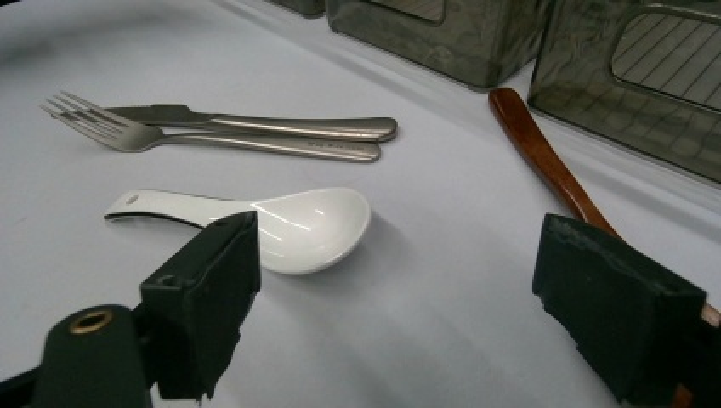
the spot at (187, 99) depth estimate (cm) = 24.5
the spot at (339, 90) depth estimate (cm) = 23.1
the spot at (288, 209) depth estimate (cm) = 15.2
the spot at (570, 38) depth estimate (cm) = 16.4
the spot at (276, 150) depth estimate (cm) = 19.6
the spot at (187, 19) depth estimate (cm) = 33.7
